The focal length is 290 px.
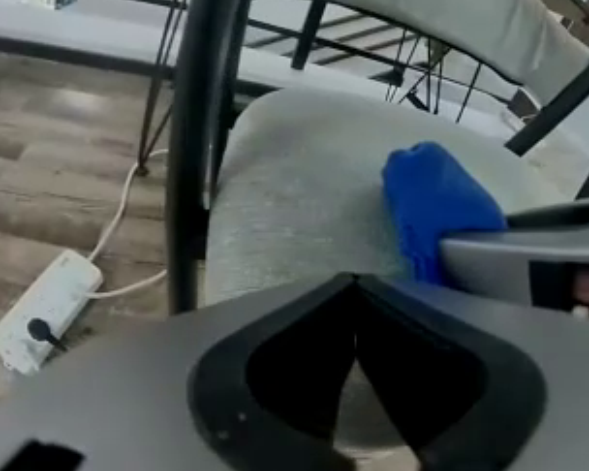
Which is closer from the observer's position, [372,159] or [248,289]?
[248,289]

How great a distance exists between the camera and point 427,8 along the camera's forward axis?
31.4cm

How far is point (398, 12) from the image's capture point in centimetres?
32.0

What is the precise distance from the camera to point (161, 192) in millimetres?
678

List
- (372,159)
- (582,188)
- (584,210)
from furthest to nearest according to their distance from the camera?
(582,188) → (372,159) → (584,210)

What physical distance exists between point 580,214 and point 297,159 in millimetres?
174

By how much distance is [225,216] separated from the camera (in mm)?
164

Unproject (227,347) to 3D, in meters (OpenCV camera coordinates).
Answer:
(-0.017, 0.028, 0.077)

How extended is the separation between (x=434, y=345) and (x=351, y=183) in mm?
137

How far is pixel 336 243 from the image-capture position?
0.530 feet

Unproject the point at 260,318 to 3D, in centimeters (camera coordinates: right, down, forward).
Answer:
(-1.0, 2.4, 8.9)

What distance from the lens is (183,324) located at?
8.9 cm

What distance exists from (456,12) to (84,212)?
0.801m

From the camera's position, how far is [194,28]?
0.103 metres

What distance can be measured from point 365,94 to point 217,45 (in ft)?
3.878

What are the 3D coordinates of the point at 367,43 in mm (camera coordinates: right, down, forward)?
(626, -1708, 2191)

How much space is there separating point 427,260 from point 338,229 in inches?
2.02

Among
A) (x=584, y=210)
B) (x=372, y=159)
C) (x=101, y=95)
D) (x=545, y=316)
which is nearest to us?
(x=545, y=316)

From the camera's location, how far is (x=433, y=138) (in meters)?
0.286

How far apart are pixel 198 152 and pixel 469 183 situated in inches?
5.76

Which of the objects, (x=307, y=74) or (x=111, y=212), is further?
(x=307, y=74)

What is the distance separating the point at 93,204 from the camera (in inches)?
23.86

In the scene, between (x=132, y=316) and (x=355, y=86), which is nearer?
(x=132, y=316)
